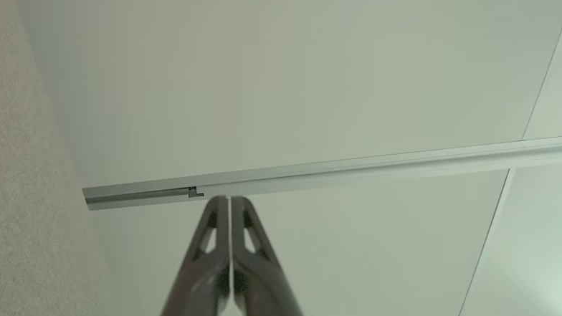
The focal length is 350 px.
farthest of point (122, 243) and point (355, 270) = point (355, 270)
deeper of point (111, 13) and point (64, 177) = point (111, 13)
real distance point (111, 13) to point (64, 177) (m) = 0.334
